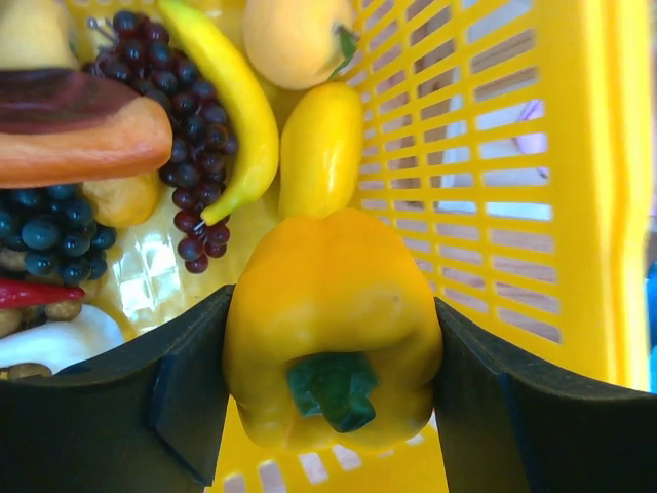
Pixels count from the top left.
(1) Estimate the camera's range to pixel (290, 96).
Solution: 32.3 centimeters
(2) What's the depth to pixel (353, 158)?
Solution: 30.8 centimeters
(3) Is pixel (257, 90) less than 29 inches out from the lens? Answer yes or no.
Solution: yes
